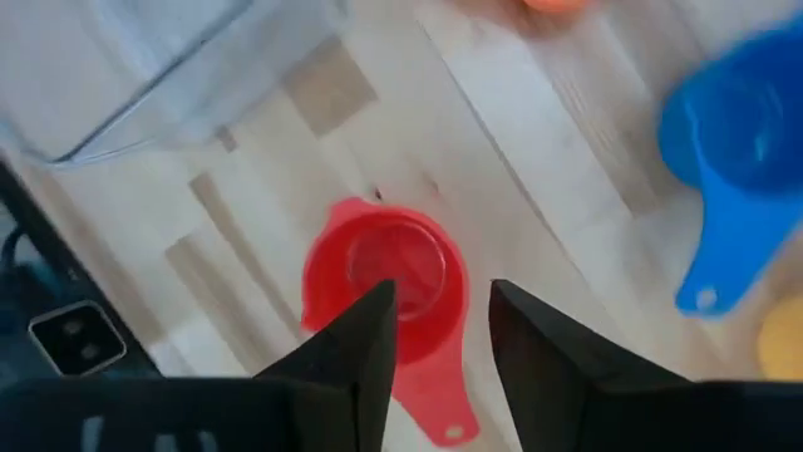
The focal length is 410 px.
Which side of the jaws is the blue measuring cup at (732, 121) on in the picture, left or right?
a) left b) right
b
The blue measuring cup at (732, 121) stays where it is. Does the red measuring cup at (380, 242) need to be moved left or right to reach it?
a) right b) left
a
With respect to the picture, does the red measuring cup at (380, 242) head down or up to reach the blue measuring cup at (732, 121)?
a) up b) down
a
